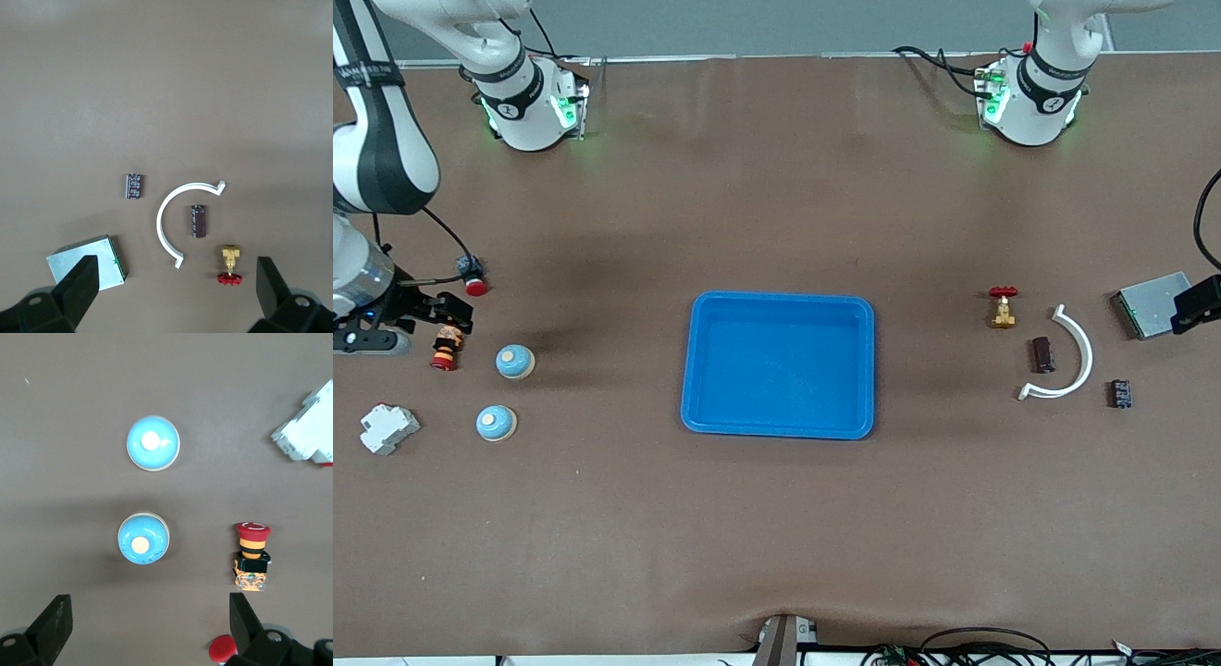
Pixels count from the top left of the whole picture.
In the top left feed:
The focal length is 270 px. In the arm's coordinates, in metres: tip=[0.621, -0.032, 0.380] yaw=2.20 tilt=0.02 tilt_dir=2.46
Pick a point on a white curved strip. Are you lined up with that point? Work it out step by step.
White curved strip: pixel (159, 222)
Going straight down, the gripper lands at: (185, 186)
Error right in the picture ≈ -0.054 m
Error up in the picture ≈ -0.074 m
Picture right, in the arm's axes = (cos(yaw), sin(yaw)) = (cos(2.20), sin(2.20)) = (-0.589, 0.808)
Picture up, in the arm's axes = (-sin(yaw), cos(yaw)) = (-0.808, -0.589)
Move = error right * picture right + error up * picture up = -0.054 * (-0.589, 0.808) + (-0.074) * (-0.808, -0.589) = (0.092, 0.000) m
New position = tip + move = (0.621, -0.032) + (0.092, 0.000) = (0.713, -0.032) m
Length of the move = sqrt(0.092^2 + 0.000^2) = 0.092 m
Lined up (within 0.02 m)? 0.092 >= 0.02, so no
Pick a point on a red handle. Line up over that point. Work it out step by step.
Red handle: pixel (229, 279)
Going straight down, the gripper lands at: (185, 186)
Error right in the picture ≈ 0.084 m
Error up in the picture ≈ -0.191 m
Picture right, in the arm's axes = (cos(yaw), sin(yaw)) = (cos(2.20), sin(2.20)) = (-0.589, 0.808)
Picture up, in the arm's axes = (-sin(yaw), cos(yaw)) = (-0.808, -0.589)
Move = error right * picture right + error up * picture up = 0.084 * (-0.589, 0.808) + (-0.191) * (-0.808, -0.589) = (0.105, 0.180) m
New position = tip + move = (0.621, -0.032) + (0.105, 0.180) = (0.726, 0.148) m
Length of the move = sqrt(0.105^2 + 0.180^2) = 0.208 m
Lined up already (within 0.02 m)? 0.208 >= 0.02, so no
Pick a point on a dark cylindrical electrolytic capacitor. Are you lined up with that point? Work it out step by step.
Dark cylindrical electrolytic capacitor: pixel (199, 219)
Going straight down, the gripper lands at: (185, 186)
Error right in the picture ≈ 0.026 m
Error up in the picture ≈ -0.067 m
Picture right, in the arm's axes = (cos(yaw), sin(yaw)) = (cos(2.20), sin(2.20)) = (-0.589, 0.808)
Picture up, in the arm's axes = (-sin(yaw), cos(yaw)) = (-0.808, -0.589)
Move = error right * picture right + error up * picture up = 0.026 * (-0.589, 0.808) + (-0.067) * (-0.808, -0.589) = (0.039, 0.060) m
New position = tip + move = (0.621, -0.032) + (0.039, 0.060) = (0.660, 0.028) m
Length of the move = sqrt(0.039^2 + 0.060^2) = 0.072 m
Lined up (within 0.02 m)? 0.072 >= 0.02, so no
